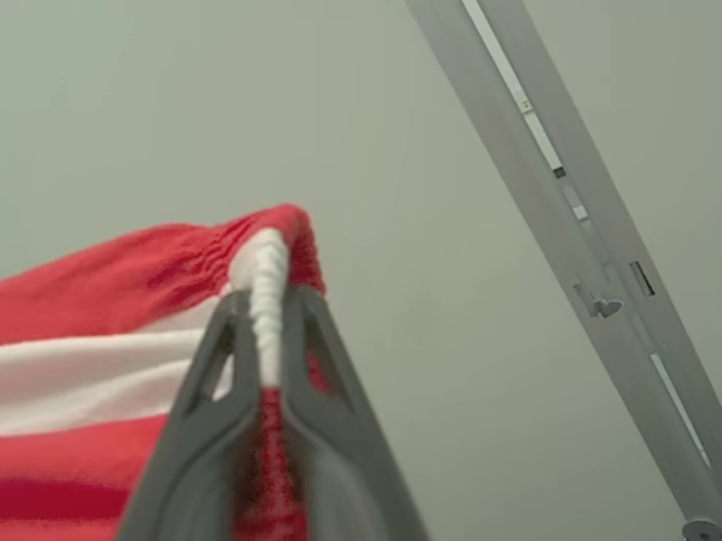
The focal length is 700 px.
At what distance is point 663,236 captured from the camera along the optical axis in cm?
60.0

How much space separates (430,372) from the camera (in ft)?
2.407

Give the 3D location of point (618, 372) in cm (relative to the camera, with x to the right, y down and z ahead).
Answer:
(22.4, 9.0, 66.3)

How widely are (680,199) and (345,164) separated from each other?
10.90 inches

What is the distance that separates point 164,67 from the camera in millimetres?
690

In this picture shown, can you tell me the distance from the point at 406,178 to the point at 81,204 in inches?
16.07

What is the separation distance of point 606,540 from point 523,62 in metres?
0.478

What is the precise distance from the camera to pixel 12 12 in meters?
0.725

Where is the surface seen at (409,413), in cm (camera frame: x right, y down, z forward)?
(4.9, 15.2, 76.6)

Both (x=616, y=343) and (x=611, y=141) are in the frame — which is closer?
(x=611, y=141)

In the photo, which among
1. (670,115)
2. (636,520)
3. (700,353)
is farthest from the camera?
(636,520)

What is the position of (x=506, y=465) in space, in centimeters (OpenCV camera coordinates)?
(14.5, 19.9, 74.8)

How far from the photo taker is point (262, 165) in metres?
0.698

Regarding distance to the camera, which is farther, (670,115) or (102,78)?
(102,78)

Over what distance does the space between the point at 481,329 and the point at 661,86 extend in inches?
10.33

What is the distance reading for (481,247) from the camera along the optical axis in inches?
25.85

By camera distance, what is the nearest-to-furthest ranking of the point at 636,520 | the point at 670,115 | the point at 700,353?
the point at 670,115
the point at 700,353
the point at 636,520

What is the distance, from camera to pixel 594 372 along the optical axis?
2.197 ft

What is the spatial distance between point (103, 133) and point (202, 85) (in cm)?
15.0

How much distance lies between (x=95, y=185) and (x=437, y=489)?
20.50 inches

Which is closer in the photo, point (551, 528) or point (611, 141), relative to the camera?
point (611, 141)

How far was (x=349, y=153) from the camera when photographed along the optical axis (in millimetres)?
660

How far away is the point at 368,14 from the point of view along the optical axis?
23.54 inches
